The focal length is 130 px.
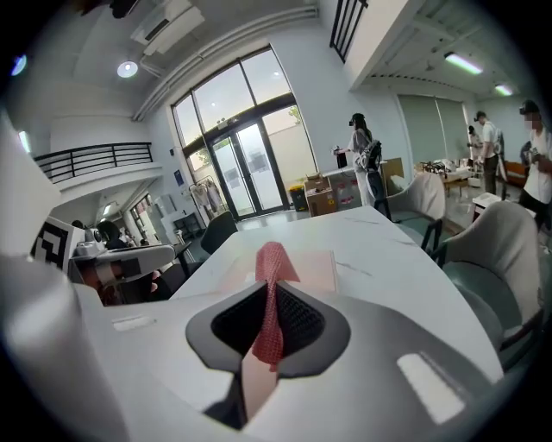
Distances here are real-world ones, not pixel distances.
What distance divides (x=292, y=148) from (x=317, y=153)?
589 millimetres

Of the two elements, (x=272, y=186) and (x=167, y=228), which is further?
(x=167, y=228)

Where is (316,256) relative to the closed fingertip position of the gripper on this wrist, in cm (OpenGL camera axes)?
(8.9, -2.2, -13.6)

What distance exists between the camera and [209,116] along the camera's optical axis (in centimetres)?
270.9

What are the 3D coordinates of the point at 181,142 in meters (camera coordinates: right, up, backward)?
(-2.716, 2.199, -3.052)

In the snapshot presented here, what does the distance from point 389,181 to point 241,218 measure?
360.7 cm

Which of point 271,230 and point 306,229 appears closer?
point 306,229

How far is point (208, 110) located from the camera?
8.720 feet

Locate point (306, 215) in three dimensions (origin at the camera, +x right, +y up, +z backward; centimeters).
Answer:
(64.0, 5.6, -258.7)

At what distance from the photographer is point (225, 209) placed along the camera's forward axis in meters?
3.450

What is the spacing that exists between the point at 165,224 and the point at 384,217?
510.0cm

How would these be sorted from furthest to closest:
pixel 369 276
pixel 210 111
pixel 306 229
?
pixel 210 111 → pixel 306 229 → pixel 369 276

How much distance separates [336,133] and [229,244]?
2.791 m

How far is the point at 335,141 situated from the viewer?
224.3cm

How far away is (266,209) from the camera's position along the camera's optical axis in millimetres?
3388

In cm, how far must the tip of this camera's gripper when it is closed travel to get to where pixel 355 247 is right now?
28.4

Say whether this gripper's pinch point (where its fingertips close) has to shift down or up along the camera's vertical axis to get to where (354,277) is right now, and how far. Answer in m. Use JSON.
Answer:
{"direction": "down", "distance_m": 0.063}

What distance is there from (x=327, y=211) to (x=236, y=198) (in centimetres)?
235.2

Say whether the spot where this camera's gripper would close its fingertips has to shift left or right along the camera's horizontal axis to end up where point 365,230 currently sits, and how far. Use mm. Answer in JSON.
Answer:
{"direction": "right", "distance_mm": 271}

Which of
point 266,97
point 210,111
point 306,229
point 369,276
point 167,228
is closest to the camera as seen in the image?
point 369,276

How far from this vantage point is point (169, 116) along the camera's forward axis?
2623 mm

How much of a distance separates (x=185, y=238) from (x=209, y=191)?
1.943 meters

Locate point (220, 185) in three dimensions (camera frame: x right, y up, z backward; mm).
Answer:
(-1444, 879, -3299)

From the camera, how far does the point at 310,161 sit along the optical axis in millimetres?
2710

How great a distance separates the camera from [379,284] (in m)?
0.183

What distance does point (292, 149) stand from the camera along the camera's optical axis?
2.712m
